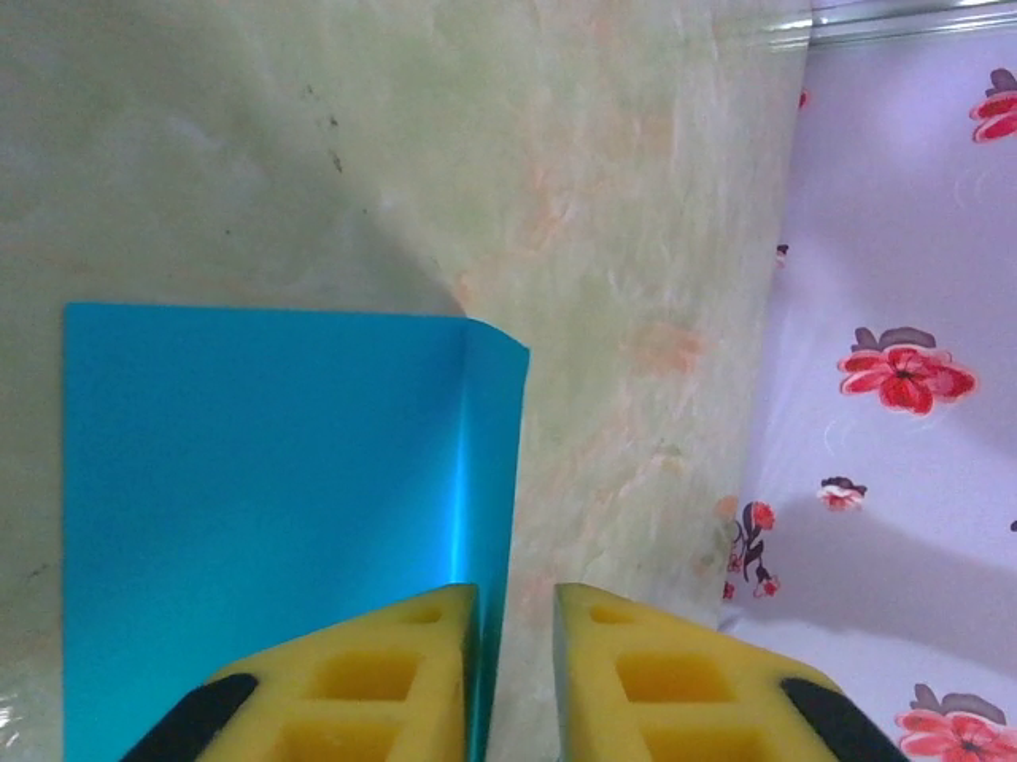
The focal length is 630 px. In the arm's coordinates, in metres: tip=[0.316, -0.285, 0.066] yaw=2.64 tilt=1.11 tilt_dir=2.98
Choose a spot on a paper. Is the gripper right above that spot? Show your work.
Paper: pixel (270, 492)
Going straight down, the gripper lands at: (282, 508)
Gap right in the image ≈ -0.002 m
Gap up in the image ≈ 0.004 m
Image right, in the arm's axes = (cos(yaw), sin(yaw)) = (cos(2.64), sin(2.64)) = (-0.877, 0.481)
Image up, in the arm's axes = (-sin(yaw), cos(yaw)) = (-0.481, -0.877)
Move = gap right × image right + gap up × image up = -0.002 × (-0.877, 0.481) + 0.004 × (-0.481, -0.877) = (0.000, -0.004) m
Target = tip + move = (0.316, -0.285) + (0.000, -0.004) = (0.316, -0.289) m
Length of the move = √(0.000² + (-0.004)²) = 0.004 m
Lined up (within 0.02 m)? 0.004 < 0.02, so yes
